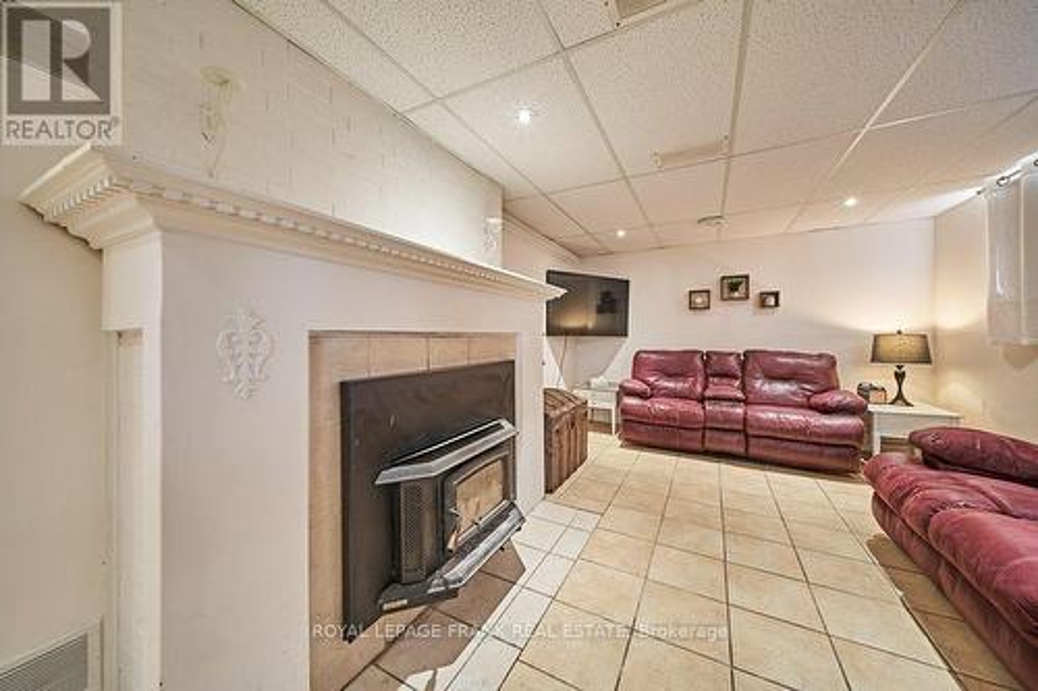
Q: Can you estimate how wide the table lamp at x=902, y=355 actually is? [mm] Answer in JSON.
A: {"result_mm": 400}
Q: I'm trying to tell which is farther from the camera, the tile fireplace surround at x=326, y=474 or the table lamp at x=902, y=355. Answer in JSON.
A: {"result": "table lamp"}
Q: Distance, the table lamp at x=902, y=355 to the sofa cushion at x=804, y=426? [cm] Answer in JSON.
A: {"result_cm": 95.2}
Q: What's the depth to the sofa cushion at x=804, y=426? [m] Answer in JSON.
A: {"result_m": 2.826}
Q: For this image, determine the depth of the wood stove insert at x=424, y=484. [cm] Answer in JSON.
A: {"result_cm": 141.6}
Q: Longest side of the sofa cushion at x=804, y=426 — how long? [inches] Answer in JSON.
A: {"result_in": 31.7}
